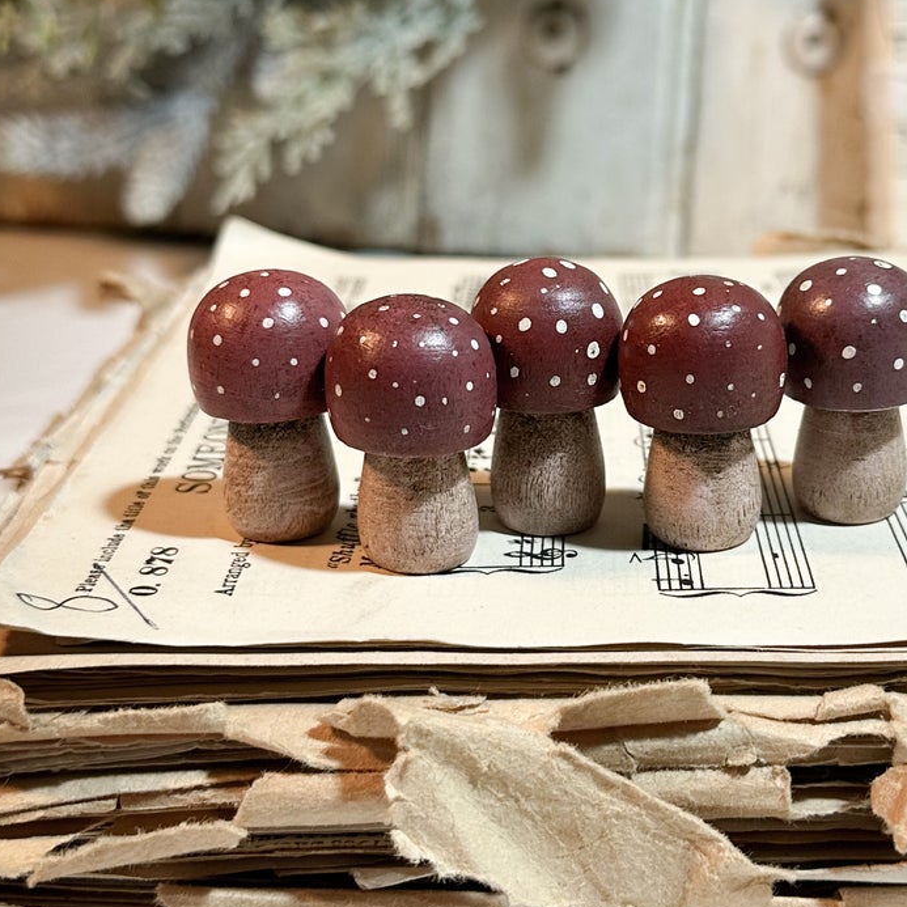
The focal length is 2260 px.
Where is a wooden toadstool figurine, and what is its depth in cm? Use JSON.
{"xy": [414, 426], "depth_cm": 35.4}
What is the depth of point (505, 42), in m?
0.655
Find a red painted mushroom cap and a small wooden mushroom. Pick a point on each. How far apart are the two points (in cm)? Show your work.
Red painted mushroom cap: at (703, 357), depth ≈ 36.2 cm
Small wooden mushroom: at (550, 390), depth ≈ 36.8 cm
Gap across the image ≈ 2.5 cm
Depth gap = 36.8 - 36.2 = 0.6 cm
Total distance = √(gap across the image² + depth gap²) = √(2.5² + 0.6²) = 2.6 cm
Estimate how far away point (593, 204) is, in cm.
66.9
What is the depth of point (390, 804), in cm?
32.7
